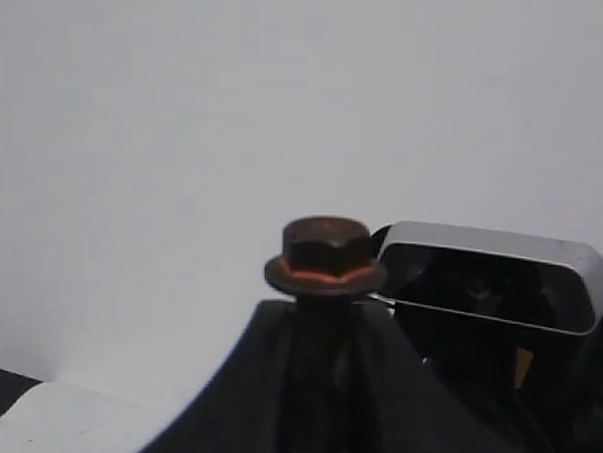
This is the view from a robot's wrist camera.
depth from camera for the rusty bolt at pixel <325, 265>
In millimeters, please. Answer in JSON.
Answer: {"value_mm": 109}
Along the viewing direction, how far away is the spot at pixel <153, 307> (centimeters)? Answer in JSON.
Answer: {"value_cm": 76.9}
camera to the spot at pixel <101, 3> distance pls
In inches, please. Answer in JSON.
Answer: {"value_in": 26.0}
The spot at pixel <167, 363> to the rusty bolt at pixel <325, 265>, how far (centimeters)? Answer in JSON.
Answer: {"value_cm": 71.3}
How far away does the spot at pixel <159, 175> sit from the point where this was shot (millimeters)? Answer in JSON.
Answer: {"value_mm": 711}
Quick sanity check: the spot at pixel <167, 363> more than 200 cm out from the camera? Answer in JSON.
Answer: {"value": false}
